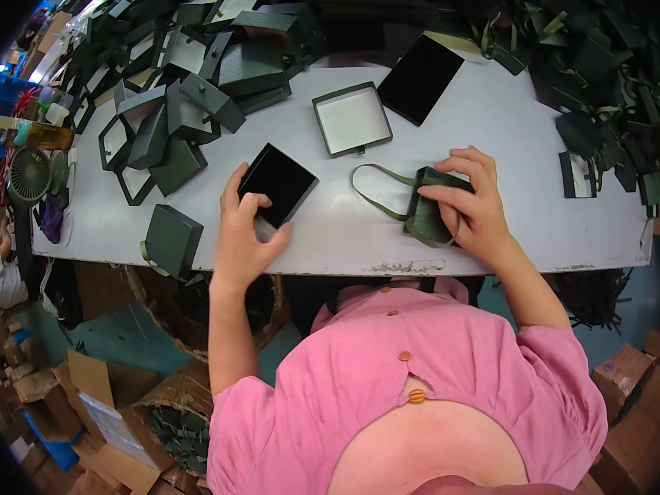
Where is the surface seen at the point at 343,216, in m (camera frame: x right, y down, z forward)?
(0.019, -0.044, 0.356)

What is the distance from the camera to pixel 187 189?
0.369 metres

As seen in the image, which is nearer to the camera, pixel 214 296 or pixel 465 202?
pixel 465 202

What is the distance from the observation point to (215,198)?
36.6 centimetres

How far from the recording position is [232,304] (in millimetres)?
323

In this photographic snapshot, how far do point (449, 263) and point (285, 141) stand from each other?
30.5 centimetres

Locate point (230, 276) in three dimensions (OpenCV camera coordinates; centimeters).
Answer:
(-13.1, 3.8, 31.5)

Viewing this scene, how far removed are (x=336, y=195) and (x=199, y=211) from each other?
22.3 centimetres

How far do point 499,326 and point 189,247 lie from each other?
0.445 meters

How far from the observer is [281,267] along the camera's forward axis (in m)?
0.375

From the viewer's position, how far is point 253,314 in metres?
0.983

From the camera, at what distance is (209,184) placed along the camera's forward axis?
365mm

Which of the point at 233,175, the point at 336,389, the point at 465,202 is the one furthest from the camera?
the point at 233,175

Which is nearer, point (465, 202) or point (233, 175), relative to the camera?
point (465, 202)

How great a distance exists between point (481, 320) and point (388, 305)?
0.125m

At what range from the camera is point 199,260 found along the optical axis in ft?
1.266

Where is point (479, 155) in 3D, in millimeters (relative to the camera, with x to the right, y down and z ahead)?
(171, -106, 241)

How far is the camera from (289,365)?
0.857 ft

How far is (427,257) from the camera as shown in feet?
1.165

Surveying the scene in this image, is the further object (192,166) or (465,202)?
(192,166)

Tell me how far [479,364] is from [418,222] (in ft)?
0.621

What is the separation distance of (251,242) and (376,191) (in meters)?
0.185

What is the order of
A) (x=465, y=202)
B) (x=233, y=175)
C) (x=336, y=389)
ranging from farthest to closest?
(x=233, y=175), (x=465, y=202), (x=336, y=389)
